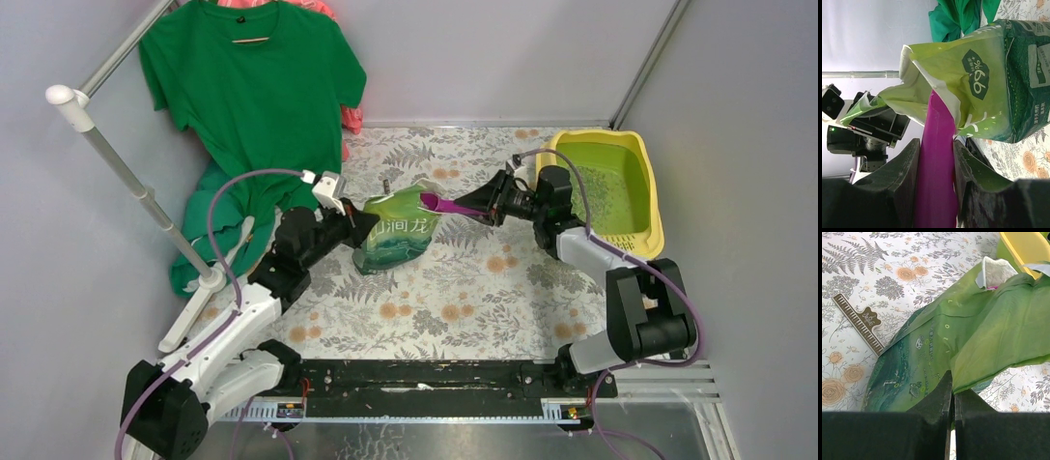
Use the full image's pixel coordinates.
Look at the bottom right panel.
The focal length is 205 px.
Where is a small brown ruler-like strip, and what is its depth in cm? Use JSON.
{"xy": [860, 322], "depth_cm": 35.6}
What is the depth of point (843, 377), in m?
0.314
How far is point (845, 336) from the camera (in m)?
0.344
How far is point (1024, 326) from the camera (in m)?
0.105
